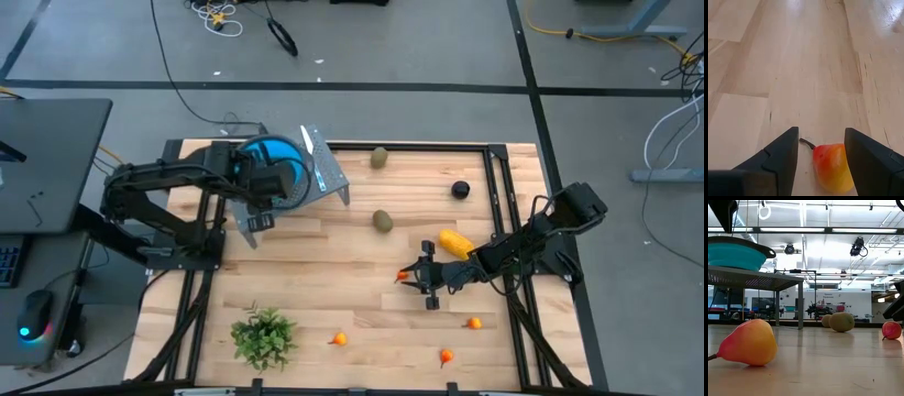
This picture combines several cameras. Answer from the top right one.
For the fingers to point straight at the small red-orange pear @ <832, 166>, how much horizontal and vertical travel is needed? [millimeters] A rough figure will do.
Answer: 5 mm right, 20 mm down
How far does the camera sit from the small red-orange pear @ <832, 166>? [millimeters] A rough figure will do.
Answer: about 112 mm
